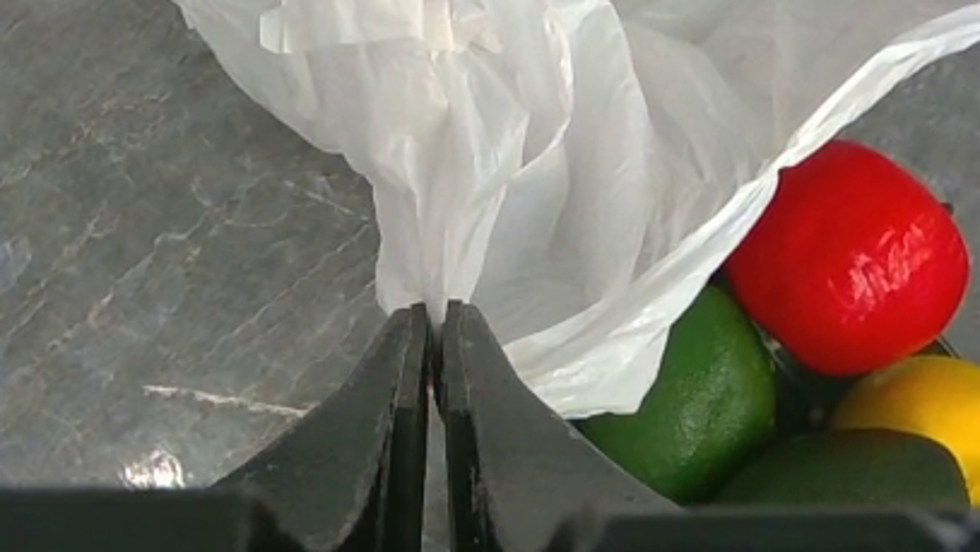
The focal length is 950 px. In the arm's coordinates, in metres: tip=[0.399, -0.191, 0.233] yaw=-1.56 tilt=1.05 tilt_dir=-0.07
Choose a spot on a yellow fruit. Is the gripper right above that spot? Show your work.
Yellow fruit: at (952, 401)
Where the gripper would land: (363, 351)
Error right in the picture ≈ 0.194 m
Error up in the picture ≈ -0.019 m
Picture right, in the arm's axes = (cos(yaw), sin(yaw)) = (cos(-1.56), sin(-1.56)) = (0.011, -1.000)
Picture up, in the arm's axes = (-sin(yaw), cos(yaw)) = (1.000, 0.011)
Move = error right * picture right + error up * picture up = 0.194 * (0.011, -1.000) + (-0.019) * (1.000, 0.011) = (-0.017, -0.194) m
Goal = tip + move = (0.399, -0.191) + (-0.017, -0.194) = (0.382, -0.385) m
Length of the move = sqrt((-0.017)^2 + (-0.194)^2) = 0.195 m
Lined up (within 0.02 m)? 0.195 >= 0.02, so no
